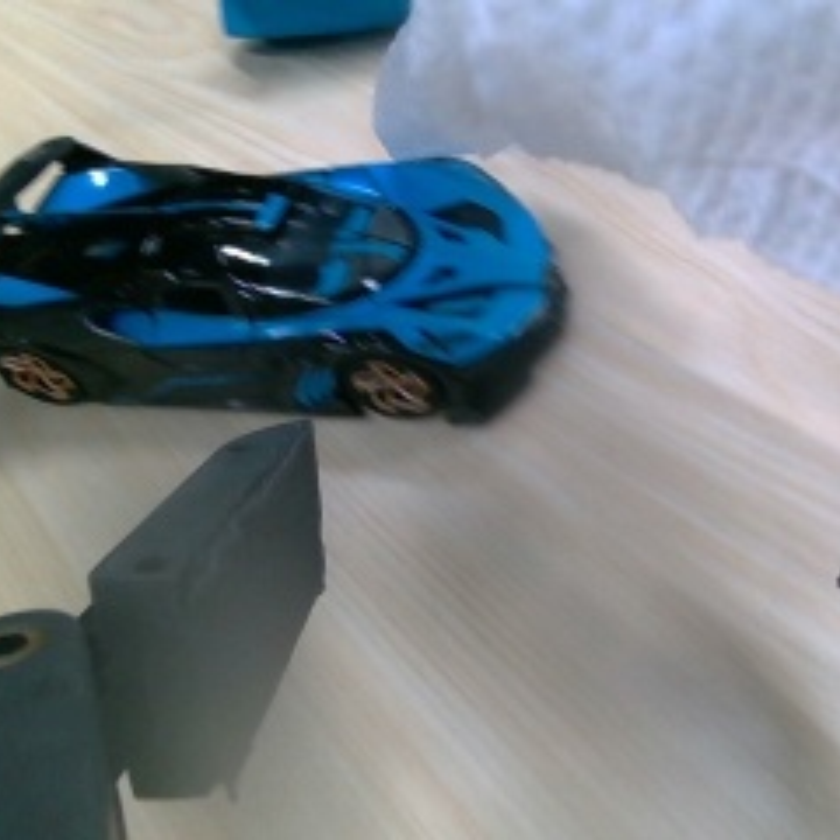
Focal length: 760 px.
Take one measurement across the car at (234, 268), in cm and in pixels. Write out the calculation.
True size ≈ 5.5 cm
Edges: (227, 403), (239, 175)
Size in the image = √((239 − 227)² + (403 − 175)²) = 228 px
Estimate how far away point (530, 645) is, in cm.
13.6
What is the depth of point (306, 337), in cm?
15.9
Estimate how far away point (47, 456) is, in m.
0.18
